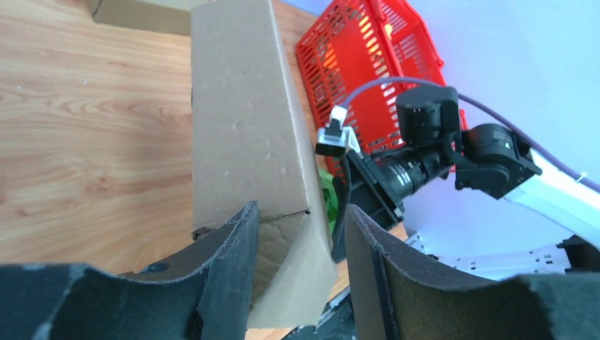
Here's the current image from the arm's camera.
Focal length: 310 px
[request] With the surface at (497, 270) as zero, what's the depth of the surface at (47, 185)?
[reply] roughly -17.5 centimeters
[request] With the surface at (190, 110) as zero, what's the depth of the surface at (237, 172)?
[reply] roughly -30.5 centimeters
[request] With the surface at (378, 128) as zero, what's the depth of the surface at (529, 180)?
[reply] roughly -24.0 centimeters
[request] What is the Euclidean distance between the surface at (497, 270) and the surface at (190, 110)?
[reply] roughly 55.3 centimeters
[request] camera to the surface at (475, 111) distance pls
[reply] roughly 76.2 centimeters
